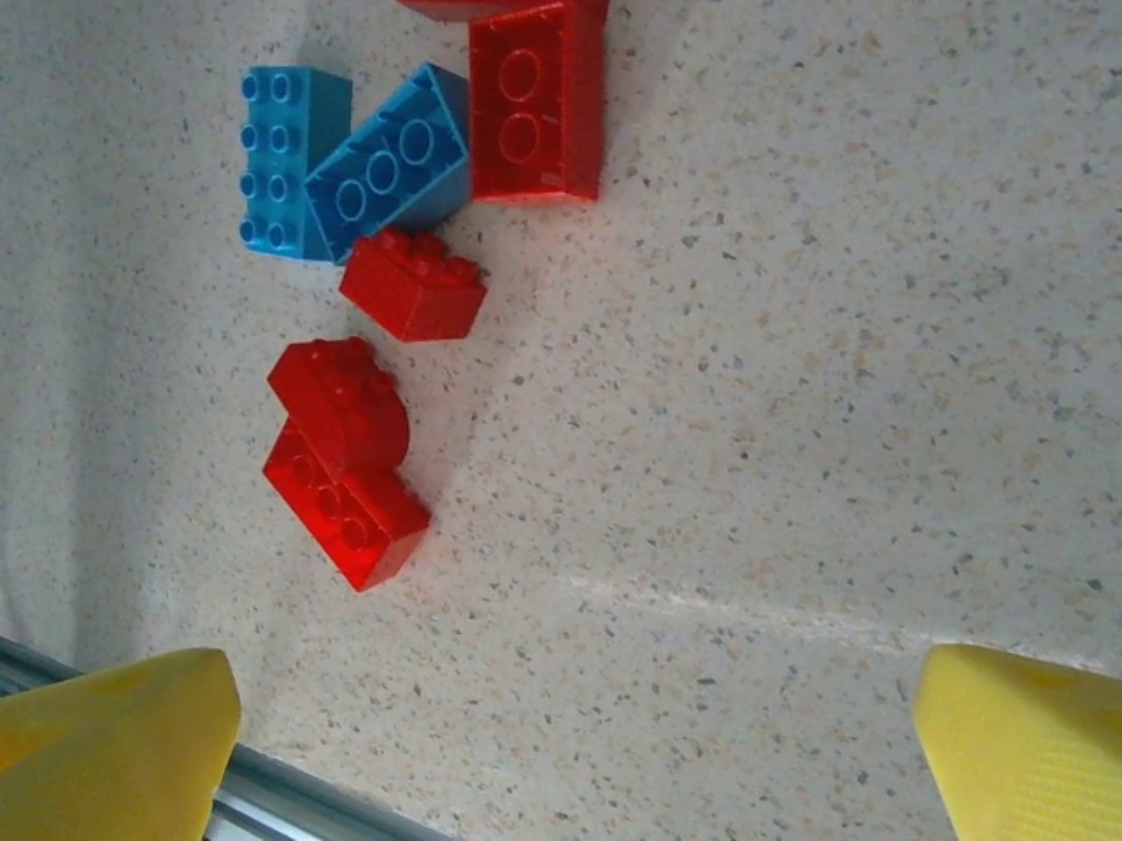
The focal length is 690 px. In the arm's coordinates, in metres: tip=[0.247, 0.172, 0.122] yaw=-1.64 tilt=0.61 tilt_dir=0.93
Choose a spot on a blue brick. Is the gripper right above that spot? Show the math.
Blue brick: pixel (398, 174)
Spot straight below the gripper: (776, 501)
Gap right in the picture: about -0.109 m
Gap up in the picture: about 0.095 m
Picture right, in the arm's axes = (cos(yaw), sin(yaw)) = (cos(-1.64), sin(-1.64)) = (-0.069, -0.998)
Picture up, in the arm's axes = (-sin(yaw), cos(yaw)) = (0.998, -0.069)
Move = gap right * picture right + gap up * picture up = -0.109 * (-0.069, -0.998) + 0.095 * (0.998, -0.069) = (0.102, 0.102) m
Target = tip + move = (0.247, 0.172) + (0.102, 0.102) = (0.349, 0.274) m
Length of the move = sqrt(0.102^2 + 0.102^2) = 0.144 m
Lined up (within 0.02 m)? 0.144 >= 0.02, so no
